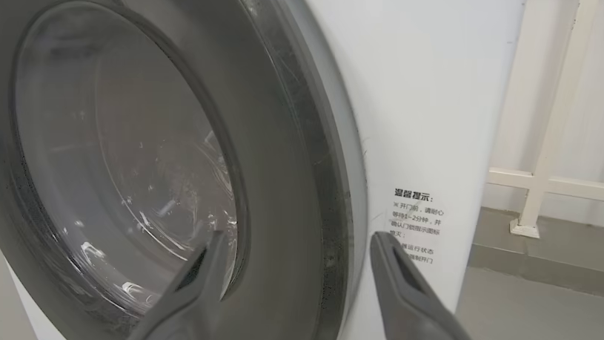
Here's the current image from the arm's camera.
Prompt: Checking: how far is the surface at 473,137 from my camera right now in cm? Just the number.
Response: 21

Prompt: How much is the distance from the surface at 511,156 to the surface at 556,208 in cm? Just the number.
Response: 24

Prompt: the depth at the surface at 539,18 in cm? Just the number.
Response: 108

